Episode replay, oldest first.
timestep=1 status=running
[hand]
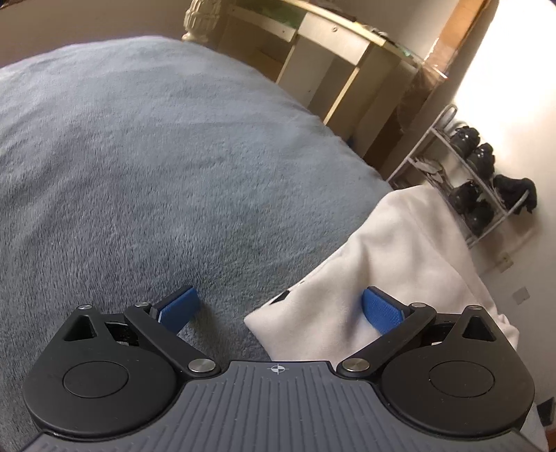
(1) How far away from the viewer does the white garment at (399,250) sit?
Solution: Relative to the camera, the white garment at (399,250) sits at a depth of 7.2 inches.
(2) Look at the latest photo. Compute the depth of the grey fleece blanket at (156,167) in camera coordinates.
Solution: The grey fleece blanket at (156,167) is at a depth of 8.0 inches.
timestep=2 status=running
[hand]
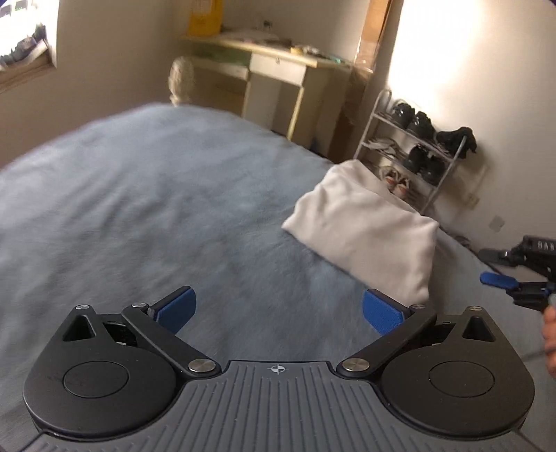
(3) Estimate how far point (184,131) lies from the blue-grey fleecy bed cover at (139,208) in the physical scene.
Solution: The blue-grey fleecy bed cover at (139,208) and point (184,131) sit about 10.9 inches from each other.
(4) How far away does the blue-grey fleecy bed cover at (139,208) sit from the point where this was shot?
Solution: The estimated depth of the blue-grey fleecy bed cover at (139,208) from the camera is 14.4 inches.
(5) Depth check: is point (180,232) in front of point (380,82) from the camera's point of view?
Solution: Yes
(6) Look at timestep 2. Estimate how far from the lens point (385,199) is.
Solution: Looking through the camera, point (385,199) is about 18.2 inches away.
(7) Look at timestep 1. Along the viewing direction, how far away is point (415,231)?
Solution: The picture puts point (415,231) at a depth of 8.0 inches.
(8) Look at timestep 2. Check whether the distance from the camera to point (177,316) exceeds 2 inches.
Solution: Yes
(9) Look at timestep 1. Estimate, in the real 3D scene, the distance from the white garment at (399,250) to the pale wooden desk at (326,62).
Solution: The direct distance between the white garment at (399,250) and the pale wooden desk at (326,62) works out to 41.2 inches.
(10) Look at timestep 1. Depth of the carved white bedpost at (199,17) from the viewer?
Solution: By my estimate, the carved white bedpost at (199,17) is 17.6 inches from the camera.
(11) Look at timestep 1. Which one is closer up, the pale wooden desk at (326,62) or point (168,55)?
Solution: Measured from the camera, the closer of the pale wooden desk at (326,62) and point (168,55) is point (168,55).
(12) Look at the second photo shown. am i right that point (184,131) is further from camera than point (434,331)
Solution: Yes
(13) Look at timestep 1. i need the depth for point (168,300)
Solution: By my estimate, point (168,300) is 4.4 inches from the camera.
